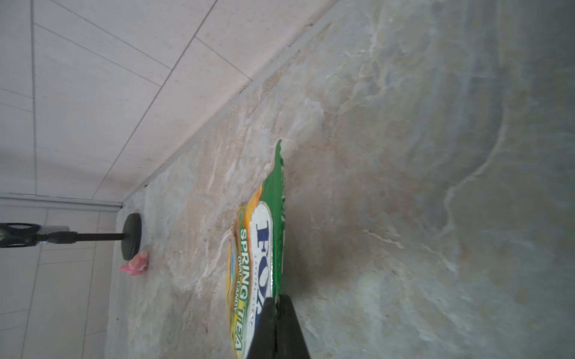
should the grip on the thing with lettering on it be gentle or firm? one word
Gentle

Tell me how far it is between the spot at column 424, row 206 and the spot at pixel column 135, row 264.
52.0 cm.

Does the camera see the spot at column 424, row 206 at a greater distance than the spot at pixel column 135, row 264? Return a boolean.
False

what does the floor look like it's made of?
It looks like polished marble or marble-effect tile.

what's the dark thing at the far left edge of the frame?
It's a black pole with a round base, like the bottom of a stand.

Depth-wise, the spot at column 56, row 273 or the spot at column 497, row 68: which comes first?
The spot at column 497, row 68.

